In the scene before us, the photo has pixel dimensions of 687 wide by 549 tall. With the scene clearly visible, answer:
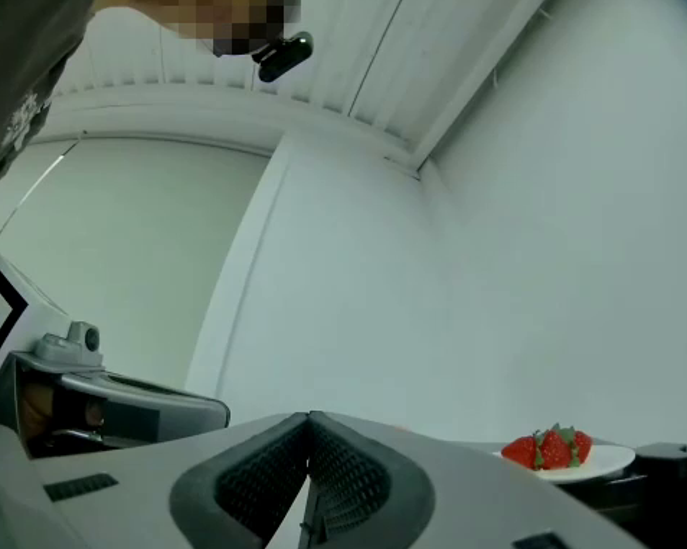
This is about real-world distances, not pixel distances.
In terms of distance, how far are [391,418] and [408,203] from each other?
1190mm

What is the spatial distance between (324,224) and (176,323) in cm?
76.1

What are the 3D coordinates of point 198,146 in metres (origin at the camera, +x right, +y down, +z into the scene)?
(-0.975, -0.938, 1.259)

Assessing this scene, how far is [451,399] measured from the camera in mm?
770

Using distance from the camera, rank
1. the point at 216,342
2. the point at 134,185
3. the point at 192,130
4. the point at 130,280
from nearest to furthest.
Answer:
the point at 216,342 < the point at 130,280 < the point at 134,185 < the point at 192,130

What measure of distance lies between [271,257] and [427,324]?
70.3 cm

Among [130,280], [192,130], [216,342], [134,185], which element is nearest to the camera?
[216,342]

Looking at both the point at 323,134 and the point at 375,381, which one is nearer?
the point at 375,381

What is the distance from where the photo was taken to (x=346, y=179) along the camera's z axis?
49.09 inches

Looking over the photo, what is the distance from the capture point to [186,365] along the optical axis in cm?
63.6

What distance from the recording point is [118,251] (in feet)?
2.398

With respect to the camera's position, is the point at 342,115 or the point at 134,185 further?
the point at 342,115

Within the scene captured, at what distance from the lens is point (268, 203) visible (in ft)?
3.071

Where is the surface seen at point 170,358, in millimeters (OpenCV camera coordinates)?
(-642, 296, 627)

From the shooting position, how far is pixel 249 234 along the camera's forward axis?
0.819 meters

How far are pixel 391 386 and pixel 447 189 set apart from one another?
1.238m

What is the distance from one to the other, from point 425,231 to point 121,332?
157.8 cm

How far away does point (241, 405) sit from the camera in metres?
0.508

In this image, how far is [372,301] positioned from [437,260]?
533 millimetres

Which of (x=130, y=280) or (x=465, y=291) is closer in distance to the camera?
(x=130, y=280)

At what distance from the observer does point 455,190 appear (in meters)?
1.275

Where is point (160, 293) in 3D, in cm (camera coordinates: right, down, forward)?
(-75.7, 5.5, 72.9)

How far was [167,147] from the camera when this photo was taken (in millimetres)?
1166
